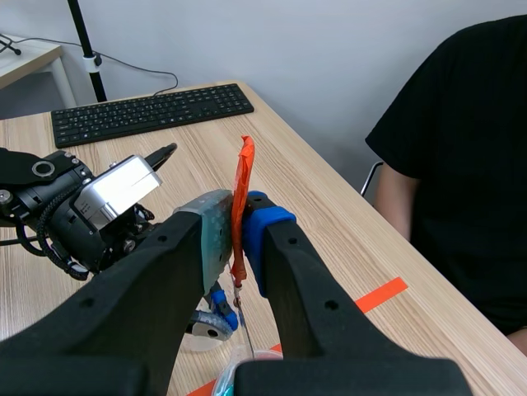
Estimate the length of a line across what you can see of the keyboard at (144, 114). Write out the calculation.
True size ≈ 41.2 cm
Edges: (52, 130), (246, 98)
Size in pixels = √((246 - 52)² + (130 - 98)²) = 197 px
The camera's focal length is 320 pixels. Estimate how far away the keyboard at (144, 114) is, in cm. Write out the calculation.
Distance = focal length · true size / size in pixels = 320 · 41.2 / 197 = 66.9 cm
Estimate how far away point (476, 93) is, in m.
0.528
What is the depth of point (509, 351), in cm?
41.5
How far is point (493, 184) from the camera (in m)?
0.535
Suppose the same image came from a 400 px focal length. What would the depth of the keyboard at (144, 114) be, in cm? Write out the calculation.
Distance = focal length · true size / size in pixels = 400 · 41.2 / 197 = 83.7 cm
